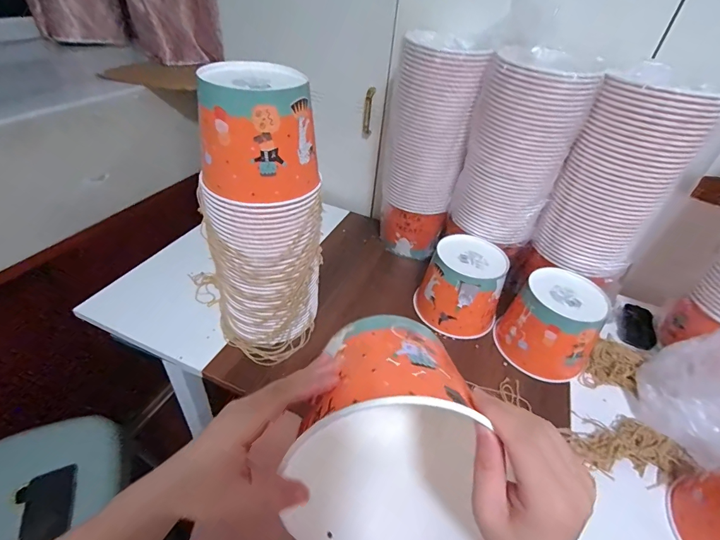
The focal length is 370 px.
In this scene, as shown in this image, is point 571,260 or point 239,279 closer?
point 239,279

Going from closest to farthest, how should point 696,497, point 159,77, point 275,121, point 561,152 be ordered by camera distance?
point 275,121
point 696,497
point 561,152
point 159,77

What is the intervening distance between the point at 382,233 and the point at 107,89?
0.768 m

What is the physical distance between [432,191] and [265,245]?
39.5 centimetres

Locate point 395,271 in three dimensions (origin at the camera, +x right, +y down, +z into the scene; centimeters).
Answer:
(8.1, 0.4, 86.0)

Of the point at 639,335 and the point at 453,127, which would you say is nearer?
the point at 453,127

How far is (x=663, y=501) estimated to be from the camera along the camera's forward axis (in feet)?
1.667

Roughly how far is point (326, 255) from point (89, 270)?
1.798 feet

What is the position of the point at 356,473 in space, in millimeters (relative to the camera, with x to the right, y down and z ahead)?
(-3, 176, 322)

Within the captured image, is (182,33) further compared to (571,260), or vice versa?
(182,33)

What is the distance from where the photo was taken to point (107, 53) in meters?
1.324

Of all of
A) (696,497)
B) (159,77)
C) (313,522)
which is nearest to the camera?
(313,522)

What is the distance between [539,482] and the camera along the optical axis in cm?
21.0

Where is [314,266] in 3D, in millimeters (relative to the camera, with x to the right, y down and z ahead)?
(-73, -6, 598)

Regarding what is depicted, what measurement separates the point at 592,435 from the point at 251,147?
2.096ft

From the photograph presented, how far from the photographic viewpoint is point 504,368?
66.3 centimetres

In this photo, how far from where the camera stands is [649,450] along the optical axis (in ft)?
1.769

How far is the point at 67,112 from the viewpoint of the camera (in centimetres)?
83.7

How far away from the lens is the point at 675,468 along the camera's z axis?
1.774 ft

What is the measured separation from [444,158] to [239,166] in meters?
0.416

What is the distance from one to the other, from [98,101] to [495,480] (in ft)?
3.647

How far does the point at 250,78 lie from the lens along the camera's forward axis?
0.477 m

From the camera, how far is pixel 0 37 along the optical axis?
1128 mm
